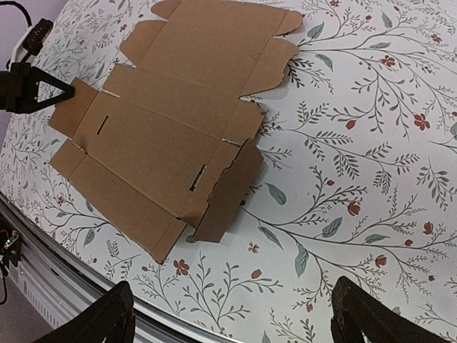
<question>What depth would a depth sensor at the camera report for the cardboard box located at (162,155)? No need to be exact. Reply in plain English.</question>
<answer>Seen from the camera, the cardboard box lies at a depth of 265 mm.</answer>
<question>So if I just push forward from here, do I pass within 50 mm of the cardboard box? Write 1 for yes and 0 for no.</question>
<answer>0</answer>
